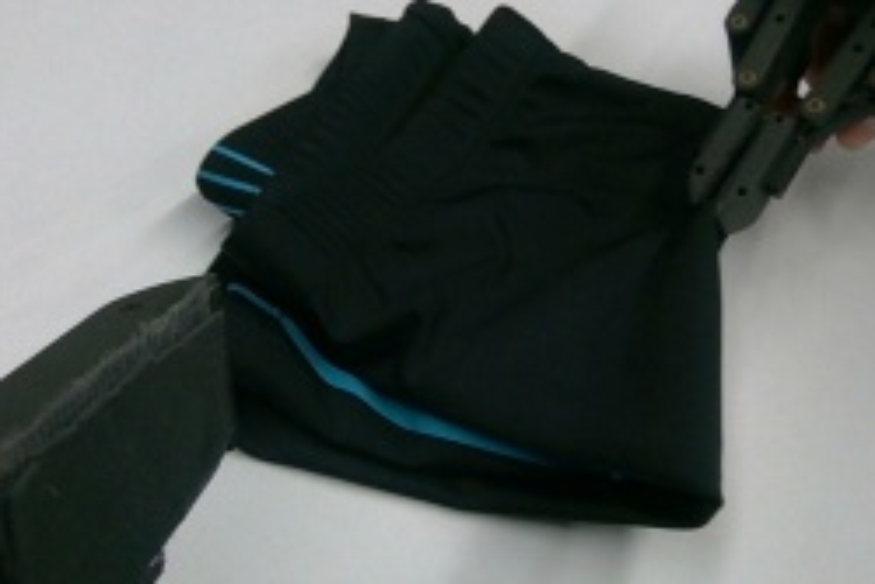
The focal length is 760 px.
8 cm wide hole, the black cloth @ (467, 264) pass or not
no
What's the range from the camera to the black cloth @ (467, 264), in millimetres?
approx. 254 mm
